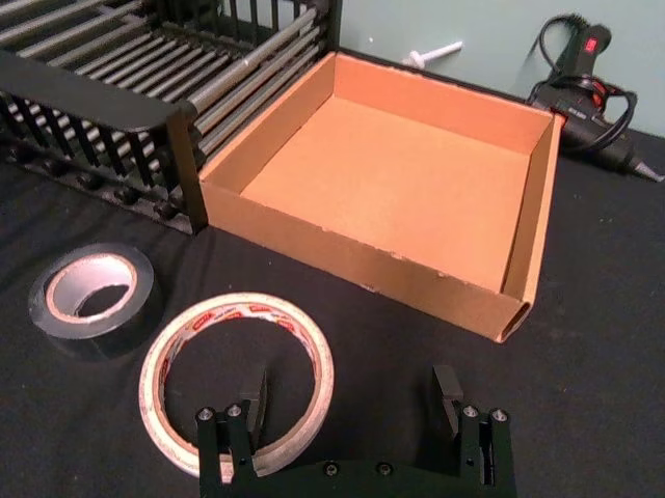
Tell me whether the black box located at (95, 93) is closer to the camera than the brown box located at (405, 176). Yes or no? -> Yes.
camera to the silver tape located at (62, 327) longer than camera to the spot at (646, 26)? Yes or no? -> No.
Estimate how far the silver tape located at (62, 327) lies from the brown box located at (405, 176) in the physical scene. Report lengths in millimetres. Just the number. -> 241
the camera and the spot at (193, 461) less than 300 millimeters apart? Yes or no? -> Yes.
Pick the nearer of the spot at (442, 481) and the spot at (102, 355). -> spot at (442, 481)
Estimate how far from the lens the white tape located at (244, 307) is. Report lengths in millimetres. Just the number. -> 227
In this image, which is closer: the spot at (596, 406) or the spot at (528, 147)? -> spot at (596, 406)
